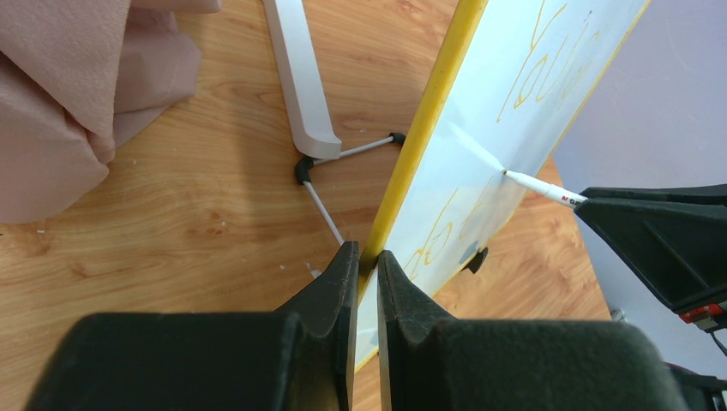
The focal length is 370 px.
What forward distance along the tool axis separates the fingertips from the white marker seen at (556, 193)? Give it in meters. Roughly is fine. 0.08 m
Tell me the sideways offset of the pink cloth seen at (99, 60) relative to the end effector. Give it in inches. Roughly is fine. left by 3 in
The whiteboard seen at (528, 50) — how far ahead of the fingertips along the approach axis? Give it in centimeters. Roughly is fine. 6 cm
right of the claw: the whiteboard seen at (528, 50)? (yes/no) yes
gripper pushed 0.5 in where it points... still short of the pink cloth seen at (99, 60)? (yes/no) yes
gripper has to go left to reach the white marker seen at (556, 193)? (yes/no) no
